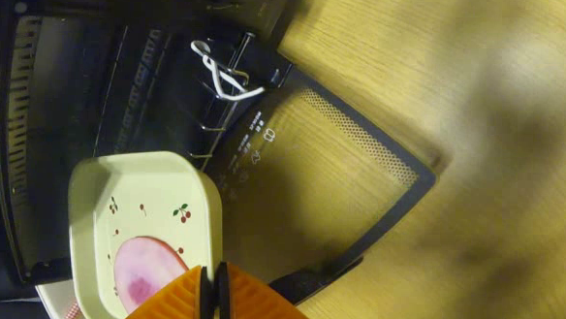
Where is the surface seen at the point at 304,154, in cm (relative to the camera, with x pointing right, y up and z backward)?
(1.5, 0.4, -20.9)

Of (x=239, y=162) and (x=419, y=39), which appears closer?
(x=419, y=39)

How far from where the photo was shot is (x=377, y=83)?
179mm

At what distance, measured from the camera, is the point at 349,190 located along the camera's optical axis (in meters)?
0.193

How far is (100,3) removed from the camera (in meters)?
0.103

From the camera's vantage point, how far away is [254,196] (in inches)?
9.30

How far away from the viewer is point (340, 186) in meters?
0.197

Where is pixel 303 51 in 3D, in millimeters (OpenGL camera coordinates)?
(17, 84, -205)

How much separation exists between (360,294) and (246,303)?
0.134 metres

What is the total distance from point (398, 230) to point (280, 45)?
0.166 m

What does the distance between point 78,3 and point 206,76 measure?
0.330 ft

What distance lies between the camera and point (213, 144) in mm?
209

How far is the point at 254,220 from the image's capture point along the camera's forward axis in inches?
9.42

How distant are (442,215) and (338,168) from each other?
0.248ft

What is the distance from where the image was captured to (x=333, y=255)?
201 millimetres

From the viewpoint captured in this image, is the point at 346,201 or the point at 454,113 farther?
the point at 346,201

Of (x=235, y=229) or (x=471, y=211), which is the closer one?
(x=471, y=211)

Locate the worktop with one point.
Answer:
[507, 77]
